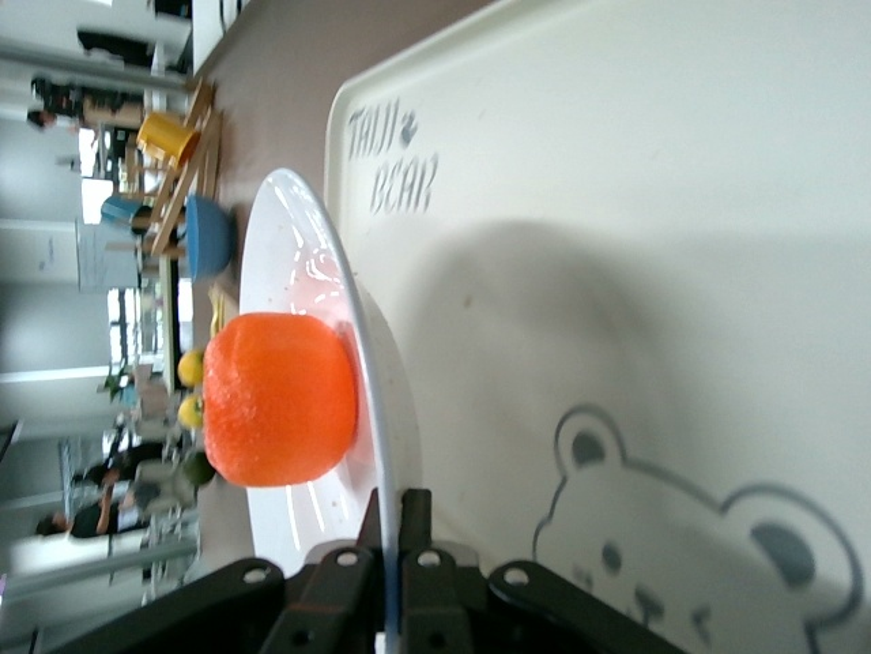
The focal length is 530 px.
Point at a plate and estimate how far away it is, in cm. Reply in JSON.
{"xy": [294, 265], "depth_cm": 23.9}
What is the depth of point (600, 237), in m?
0.183
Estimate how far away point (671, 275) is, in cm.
16.1
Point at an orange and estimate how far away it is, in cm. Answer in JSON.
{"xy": [279, 394], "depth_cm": 18.4}
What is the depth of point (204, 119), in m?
0.865
